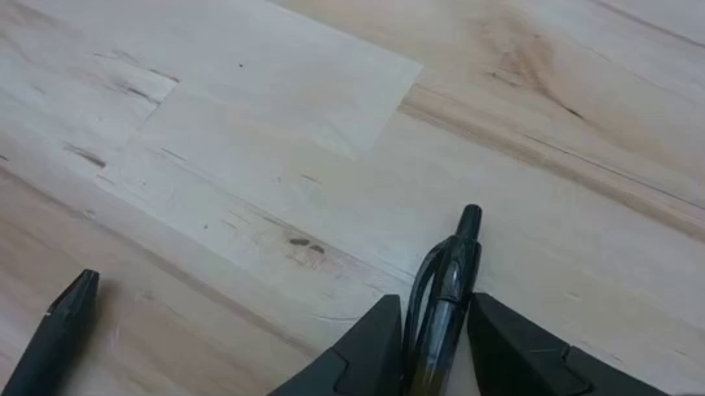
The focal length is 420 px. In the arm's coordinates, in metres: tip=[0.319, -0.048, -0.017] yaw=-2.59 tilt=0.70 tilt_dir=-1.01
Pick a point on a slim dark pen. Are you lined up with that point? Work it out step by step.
Slim dark pen: pixel (35, 381)
Where the gripper would land if lowered straight down: (436, 306)
Error right in the image ≈ -0.100 m
Error up in the image ≈ -0.019 m
Image right, in the arm's axes = (cos(yaw), sin(yaw)) = (cos(-2.59), sin(-2.59)) = (-0.852, -0.524)
Image up, in the arm's axes = (-sin(yaw), cos(yaw)) = (0.524, -0.852)
Move = error right * image right + error up * image up = -0.100 * (-0.852, -0.524) + (-0.019) * (0.524, -0.852) = (0.075, 0.069) m
Goal = tip + move = (0.319, -0.048) + (0.075, 0.069) = (0.394, 0.021) m
Length of the move = sqrt(0.075^2 + 0.069^2) = 0.102 m
Lined up (within 0.02 m)? 0.102 >= 0.02, so no
